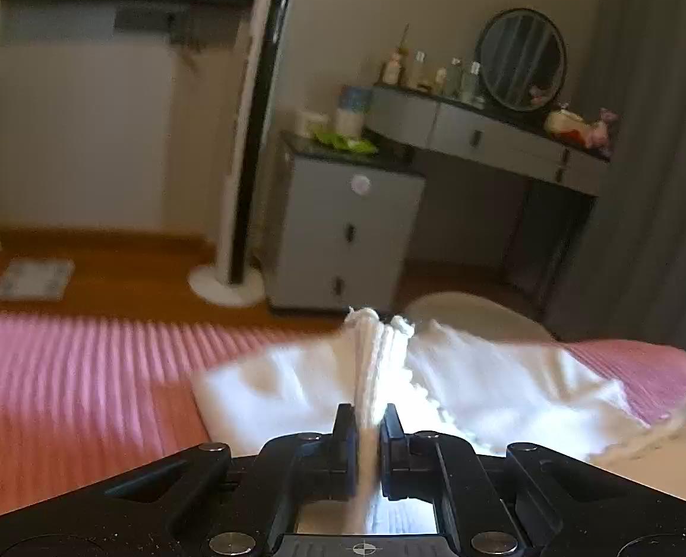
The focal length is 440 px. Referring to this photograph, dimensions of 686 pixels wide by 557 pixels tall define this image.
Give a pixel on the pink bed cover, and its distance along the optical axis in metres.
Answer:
[35, 391], 0.271 metres

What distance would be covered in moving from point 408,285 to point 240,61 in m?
1.115

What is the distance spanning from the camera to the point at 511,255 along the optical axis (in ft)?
6.790

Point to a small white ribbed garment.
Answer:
[504, 385]

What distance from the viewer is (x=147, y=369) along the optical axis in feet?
1.089

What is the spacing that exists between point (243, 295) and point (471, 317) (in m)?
0.856

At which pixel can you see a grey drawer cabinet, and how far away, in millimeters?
[344,230], 1313 millimeters

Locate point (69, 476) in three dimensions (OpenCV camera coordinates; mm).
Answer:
(-173, 119, 220)

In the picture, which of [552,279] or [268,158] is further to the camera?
[552,279]

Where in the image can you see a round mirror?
(522, 61)

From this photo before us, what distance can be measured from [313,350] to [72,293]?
4.182ft

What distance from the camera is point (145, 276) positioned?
1.488 m

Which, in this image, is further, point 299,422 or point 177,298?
point 177,298

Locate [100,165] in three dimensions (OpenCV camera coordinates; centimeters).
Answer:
(-91.1, -43.5, 146.8)

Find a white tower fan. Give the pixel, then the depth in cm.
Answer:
[243, 153], 127.9 cm

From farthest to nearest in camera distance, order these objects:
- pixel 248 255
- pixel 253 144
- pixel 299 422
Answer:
pixel 248 255 → pixel 253 144 → pixel 299 422

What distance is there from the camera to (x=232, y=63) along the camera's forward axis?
1.434m

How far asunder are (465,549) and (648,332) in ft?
5.189

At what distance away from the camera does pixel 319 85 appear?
4.921 ft

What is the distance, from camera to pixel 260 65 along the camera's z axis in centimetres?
118.4

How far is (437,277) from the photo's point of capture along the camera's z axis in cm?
203.3

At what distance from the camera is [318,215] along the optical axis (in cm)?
126.6
